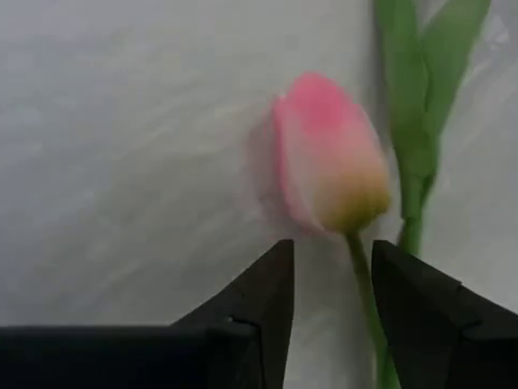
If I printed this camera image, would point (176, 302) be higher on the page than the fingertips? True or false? false
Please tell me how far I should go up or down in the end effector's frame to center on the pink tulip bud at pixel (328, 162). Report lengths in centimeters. up by 2.9
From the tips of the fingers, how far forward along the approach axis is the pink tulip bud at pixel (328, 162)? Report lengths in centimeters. 0.7
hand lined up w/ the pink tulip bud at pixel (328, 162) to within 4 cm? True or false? true
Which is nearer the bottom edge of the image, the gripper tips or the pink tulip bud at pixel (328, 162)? the gripper tips
